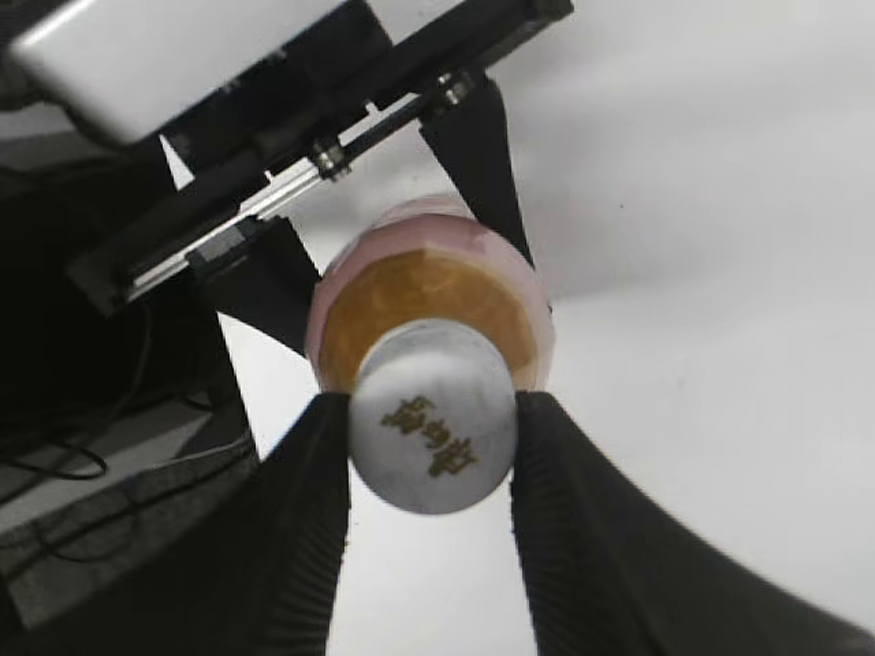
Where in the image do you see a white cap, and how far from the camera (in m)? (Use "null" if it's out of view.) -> (434, 432), 0.10 m
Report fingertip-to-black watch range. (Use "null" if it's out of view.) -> null
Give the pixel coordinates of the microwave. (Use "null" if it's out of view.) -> null
